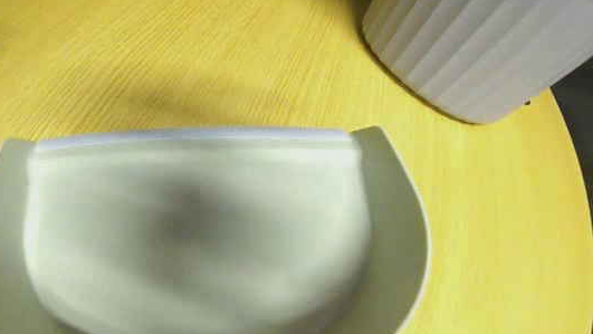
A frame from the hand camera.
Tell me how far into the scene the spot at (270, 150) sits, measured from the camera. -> I'd estimate 19.1 centimetres.
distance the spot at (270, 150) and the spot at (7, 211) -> I get 14.2 centimetres.
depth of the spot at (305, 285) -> I'd say 16.4 centimetres.
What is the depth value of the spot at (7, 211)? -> 13.2 centimetres or so.
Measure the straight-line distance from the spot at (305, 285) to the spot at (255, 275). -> About 2.5 centimetres apart.
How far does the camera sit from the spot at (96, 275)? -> The spot at (96, 275) sits about 14.2 centimetres away.
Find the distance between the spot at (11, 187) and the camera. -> It's roughly 14.0 centimetres from the lens.
